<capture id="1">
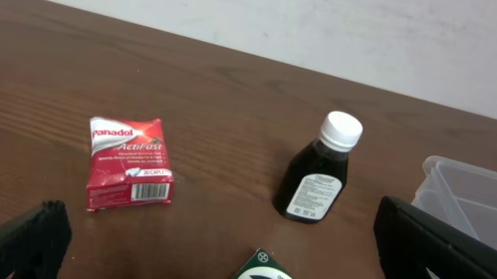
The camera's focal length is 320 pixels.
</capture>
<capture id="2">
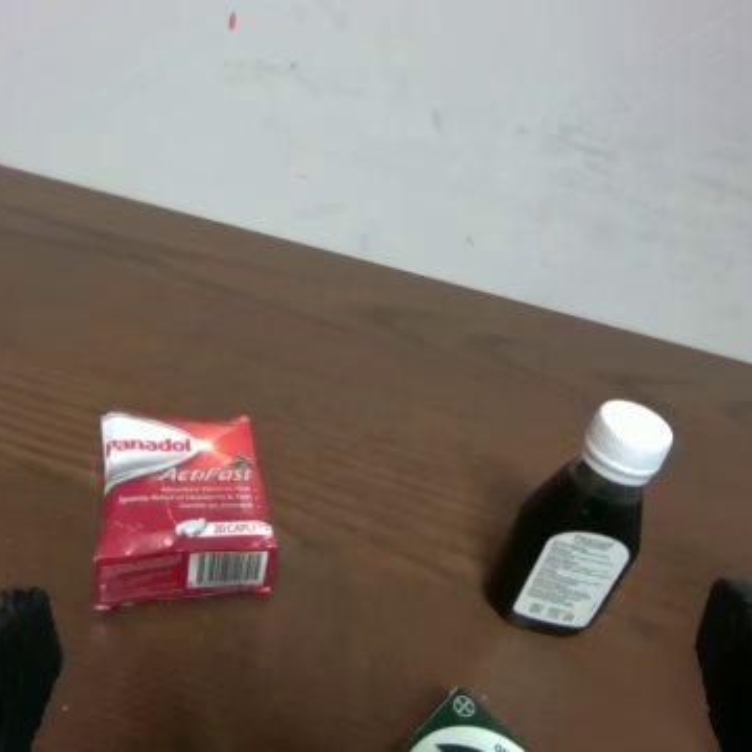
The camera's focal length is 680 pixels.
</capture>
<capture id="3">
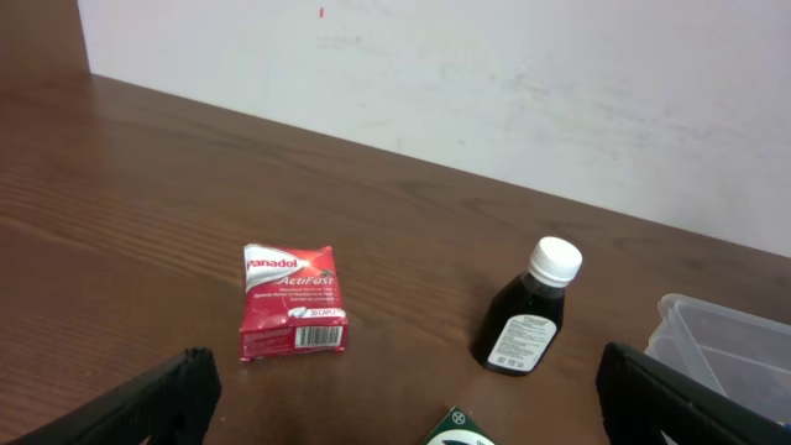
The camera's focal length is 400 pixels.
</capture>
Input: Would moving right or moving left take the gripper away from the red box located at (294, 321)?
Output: right
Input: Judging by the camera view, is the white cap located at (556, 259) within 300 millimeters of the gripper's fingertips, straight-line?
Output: yes
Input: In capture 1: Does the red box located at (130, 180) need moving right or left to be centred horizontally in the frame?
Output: right
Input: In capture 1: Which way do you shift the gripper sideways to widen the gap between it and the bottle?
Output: left
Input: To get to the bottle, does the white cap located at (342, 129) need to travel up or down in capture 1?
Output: down
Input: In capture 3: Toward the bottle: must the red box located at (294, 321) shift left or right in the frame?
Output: right
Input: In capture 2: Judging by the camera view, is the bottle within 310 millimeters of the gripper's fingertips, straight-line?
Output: yes
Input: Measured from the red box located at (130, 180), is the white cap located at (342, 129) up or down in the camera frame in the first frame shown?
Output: up
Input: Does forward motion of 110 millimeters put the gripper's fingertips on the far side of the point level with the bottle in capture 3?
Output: no
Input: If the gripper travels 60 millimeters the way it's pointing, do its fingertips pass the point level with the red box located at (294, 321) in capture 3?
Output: no
